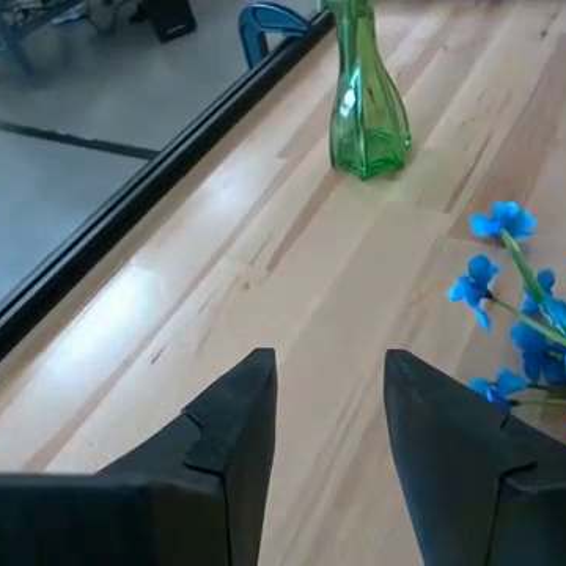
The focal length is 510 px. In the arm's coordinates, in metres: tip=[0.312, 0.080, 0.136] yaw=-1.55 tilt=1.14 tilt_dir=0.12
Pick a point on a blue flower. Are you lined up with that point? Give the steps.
Blue flower: pixel (511, 219)
Where the gripper would land, going straight down: below the picture
Gap right in the picture ≈ 0.099 m
Gap up in the picture ≈ 0.183 m
Picture right, in the arm's axes = (cos(yaw), sin(yaw)) = (cos(-1.55), sin(-1.55)) = (0.021, -1.000)
Picture up, in the arm's axes = (-sin(yaw), cos(yaw)) = (1.000, 0.021)
Move = gap right × picture right + gap up × picture up = 0.099 × (0.021, -1.000) + 0.183 × (1.000, 0.021) = (0.185, -0.095) m
Target = tip + move = (0.312, 0.080) + (0.185, -0.095) = (0.497, -0.015) m
Length of the move = √(0.185² + (-0.095)²) = 0.208 m
Lined up (within 0.02 m)? 0.208 ≥ 0.02, so no
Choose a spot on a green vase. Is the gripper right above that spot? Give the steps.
Green vase: pixel (371, 135)
Where the gripper would land, going straight down: below the picture
Gap right in the picture ≈ 0.028 m
Gap up in the picture ≈ 0.284 m
Picture right, in the arm's axes = (cos(yaw), sin(yaw)) = (cos(-1.55), sin(-1.55)) = (0.021, -1.000)
Picture up, in the arm's axes = (-sin(yaw), cos(yaw)) = (1.000, 0.021)
Move = gap right × picture right + gap up × picture up = 0.028 × (0.021, -1.000) + 0.284 × (1.000, 0.021) = (0.285, -0.022) m
Target = tip + move = (0.312, 0.080) + (0.285, -0.022) = (0.597, 0.058) m
Length of the move = √(0.285² + (-0.022)²) = 0.286 m
Lined up (within 0.02 m)? 0.286 ≥ 0.02, so no
